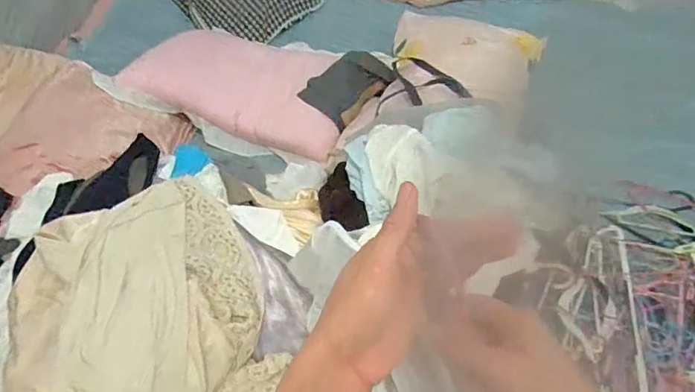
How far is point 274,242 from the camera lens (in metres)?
0.831

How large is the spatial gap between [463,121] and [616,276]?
0.411 metres

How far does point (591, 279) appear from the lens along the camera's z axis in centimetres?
87.8

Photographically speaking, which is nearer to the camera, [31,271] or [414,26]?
[31,271]

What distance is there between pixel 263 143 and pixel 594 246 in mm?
823

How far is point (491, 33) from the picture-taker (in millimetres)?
1351

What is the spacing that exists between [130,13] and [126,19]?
0.106ft

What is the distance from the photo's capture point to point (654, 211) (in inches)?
39.40

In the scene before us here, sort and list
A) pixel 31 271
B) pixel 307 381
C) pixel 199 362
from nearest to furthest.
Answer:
pixel 307 381, pixel 199 362, pixel 31 271

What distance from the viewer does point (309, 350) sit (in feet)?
0.937

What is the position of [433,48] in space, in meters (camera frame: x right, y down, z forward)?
(0.254, -0.434, 1.402)

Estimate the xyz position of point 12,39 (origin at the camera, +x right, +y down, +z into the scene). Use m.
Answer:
(-1.141, -0.533, 1.617)

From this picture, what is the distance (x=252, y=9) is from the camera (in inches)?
66.67

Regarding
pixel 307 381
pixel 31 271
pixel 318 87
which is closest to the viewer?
pixel 307 381

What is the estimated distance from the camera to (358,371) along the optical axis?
0.960ft

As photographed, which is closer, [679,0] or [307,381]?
[307,381]

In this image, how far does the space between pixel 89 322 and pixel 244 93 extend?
0.770 meters

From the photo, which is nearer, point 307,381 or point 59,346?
point 307,381

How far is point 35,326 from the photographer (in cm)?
73.0

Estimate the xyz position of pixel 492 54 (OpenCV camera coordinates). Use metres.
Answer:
(0.404, -0.396, 1.327)

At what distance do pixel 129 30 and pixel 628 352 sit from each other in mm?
1724

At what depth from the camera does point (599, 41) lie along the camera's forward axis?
1469 mm

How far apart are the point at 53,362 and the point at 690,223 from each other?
120.7 centimetres
